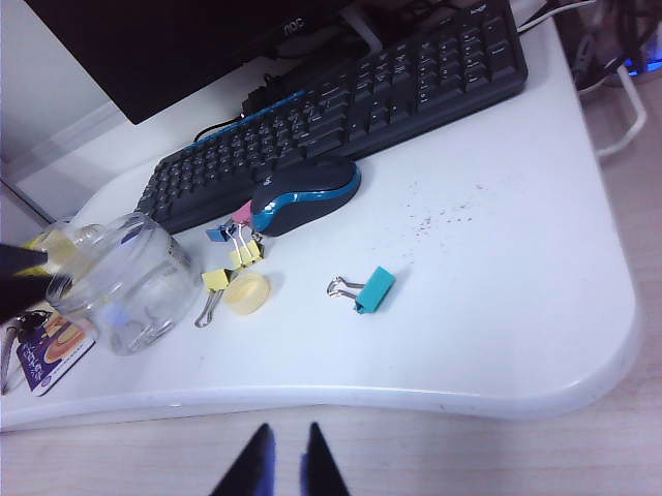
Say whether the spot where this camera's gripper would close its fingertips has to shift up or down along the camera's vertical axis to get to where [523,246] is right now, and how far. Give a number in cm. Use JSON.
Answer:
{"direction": "up", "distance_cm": 3.7}

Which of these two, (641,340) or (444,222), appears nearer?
(641,340)

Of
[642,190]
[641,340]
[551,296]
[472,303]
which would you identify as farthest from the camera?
[642,190]

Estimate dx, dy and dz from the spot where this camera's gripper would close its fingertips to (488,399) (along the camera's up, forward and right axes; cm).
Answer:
(-2.7, 10.2, 7.2)

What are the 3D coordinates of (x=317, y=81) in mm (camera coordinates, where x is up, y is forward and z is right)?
(186, 529, -22)

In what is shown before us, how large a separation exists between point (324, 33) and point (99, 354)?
0.421 meters

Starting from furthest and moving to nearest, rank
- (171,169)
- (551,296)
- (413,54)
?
(171,169) > (413,54) > (551,296)

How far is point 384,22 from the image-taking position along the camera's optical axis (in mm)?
527

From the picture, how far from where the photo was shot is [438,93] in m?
0.366

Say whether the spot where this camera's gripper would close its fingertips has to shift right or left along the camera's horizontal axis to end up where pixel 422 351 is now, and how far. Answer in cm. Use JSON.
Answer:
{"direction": "right", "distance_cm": 5.1}

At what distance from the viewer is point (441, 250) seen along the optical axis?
0.273 m

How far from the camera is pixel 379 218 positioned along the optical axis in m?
0.327

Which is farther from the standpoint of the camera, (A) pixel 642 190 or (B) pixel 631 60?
(B) pixel 631 60

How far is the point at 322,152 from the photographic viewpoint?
40.5 centimetres

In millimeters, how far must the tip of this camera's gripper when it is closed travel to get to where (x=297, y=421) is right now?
233

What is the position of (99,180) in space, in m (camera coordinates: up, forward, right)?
(0.117, 0.838, -0.420)

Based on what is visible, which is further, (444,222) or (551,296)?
(444,222)

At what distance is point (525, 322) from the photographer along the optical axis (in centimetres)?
21.2

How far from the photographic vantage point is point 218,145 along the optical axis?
0.537m

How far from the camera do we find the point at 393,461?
26.1 centimetres

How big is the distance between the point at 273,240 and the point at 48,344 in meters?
0.251

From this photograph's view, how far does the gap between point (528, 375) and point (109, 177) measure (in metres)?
0.813

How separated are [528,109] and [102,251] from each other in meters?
0.330

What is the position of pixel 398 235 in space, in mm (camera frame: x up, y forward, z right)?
(7, 303, 40)

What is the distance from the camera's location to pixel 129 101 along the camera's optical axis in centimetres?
59.0

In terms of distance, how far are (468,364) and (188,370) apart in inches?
7.66

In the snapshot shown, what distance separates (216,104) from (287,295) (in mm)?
449
